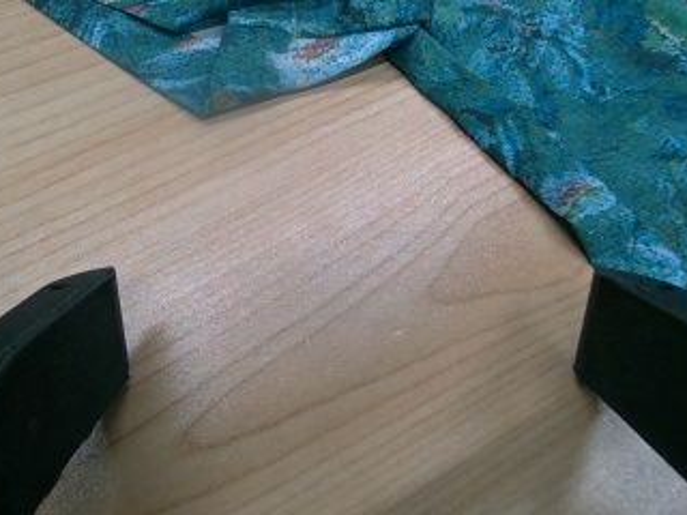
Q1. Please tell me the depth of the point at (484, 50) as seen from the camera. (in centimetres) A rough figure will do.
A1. 14 cm

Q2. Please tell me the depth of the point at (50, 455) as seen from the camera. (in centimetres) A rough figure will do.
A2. 6 cm

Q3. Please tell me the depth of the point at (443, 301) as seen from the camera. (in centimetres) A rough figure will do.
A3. 10 cm

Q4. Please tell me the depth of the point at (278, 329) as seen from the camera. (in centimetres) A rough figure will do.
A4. 10 cm

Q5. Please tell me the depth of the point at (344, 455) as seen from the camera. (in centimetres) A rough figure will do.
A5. 9 cm

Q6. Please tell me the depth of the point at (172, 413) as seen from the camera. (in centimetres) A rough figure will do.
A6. 9 cm

